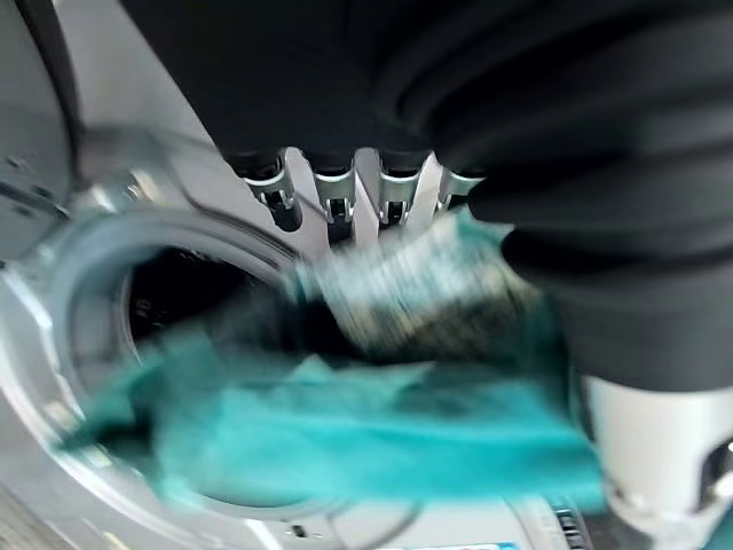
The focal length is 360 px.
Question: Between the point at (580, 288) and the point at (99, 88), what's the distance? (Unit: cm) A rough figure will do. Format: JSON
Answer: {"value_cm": 30}

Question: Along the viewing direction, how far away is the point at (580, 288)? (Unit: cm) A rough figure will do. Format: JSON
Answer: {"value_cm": 6}

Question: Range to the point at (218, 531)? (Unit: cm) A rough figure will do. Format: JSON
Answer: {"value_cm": 41}

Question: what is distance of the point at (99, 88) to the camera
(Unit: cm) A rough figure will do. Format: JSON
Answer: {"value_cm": 23}

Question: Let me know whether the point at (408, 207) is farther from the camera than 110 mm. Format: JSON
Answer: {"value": true}

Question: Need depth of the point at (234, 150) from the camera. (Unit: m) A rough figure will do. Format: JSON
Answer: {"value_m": 0.09}

